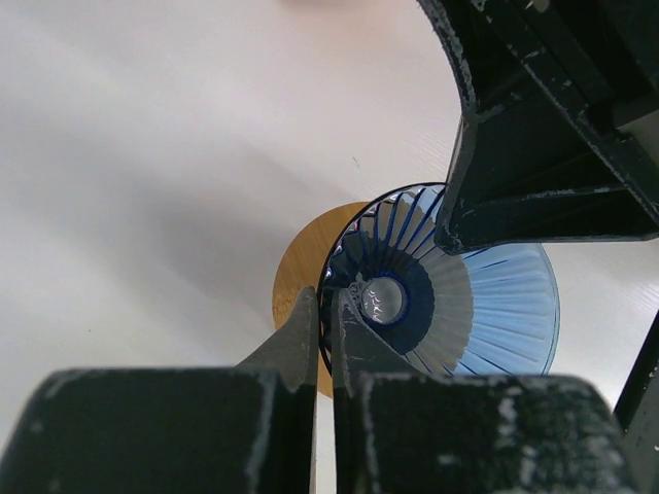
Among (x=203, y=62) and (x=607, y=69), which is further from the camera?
(x=203, y=62)

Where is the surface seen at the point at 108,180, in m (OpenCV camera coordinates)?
(-0.182, -0.056, 0.323)

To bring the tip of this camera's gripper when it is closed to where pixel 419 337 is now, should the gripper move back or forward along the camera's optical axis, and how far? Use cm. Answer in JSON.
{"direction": "forward", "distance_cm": 5.7}

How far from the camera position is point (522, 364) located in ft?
0.585

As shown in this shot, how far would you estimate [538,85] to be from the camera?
88 mm

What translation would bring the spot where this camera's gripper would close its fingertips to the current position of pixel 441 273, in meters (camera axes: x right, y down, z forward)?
(0.055, -0.006, 0.050)

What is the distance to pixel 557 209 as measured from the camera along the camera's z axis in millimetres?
133

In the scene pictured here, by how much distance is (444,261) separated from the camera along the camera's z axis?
0.646 feet

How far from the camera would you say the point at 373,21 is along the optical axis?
14.65 inches

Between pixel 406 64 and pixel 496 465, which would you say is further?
pixel 406 64

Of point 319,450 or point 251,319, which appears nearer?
point 319,450

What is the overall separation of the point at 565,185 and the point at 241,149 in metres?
0.273

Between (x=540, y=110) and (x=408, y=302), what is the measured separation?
129mm

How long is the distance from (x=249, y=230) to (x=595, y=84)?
0.281 metres

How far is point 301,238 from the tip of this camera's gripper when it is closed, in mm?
88

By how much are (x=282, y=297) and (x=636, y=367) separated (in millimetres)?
338

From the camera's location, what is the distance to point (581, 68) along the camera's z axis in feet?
0.251

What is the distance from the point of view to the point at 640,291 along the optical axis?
0.370 m

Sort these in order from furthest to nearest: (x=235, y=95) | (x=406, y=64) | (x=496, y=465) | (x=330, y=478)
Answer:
(x=406, y=64), (x=235, y=95), (x=330, y=478), (x=496, y=465)

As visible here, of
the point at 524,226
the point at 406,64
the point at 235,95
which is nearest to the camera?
the point at 524,226

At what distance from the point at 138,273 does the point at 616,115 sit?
0.319 metres

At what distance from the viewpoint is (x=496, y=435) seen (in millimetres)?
32

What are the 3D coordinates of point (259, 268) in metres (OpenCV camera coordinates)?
(-0.060, 0.014, 0.328)

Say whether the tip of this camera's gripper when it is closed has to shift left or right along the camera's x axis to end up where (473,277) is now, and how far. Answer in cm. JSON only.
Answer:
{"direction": "right", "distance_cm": 7.0}

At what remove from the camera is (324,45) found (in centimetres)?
36.3

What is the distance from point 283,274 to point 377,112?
0.202 metres

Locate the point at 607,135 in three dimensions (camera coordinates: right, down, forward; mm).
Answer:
(59, -25, 86)
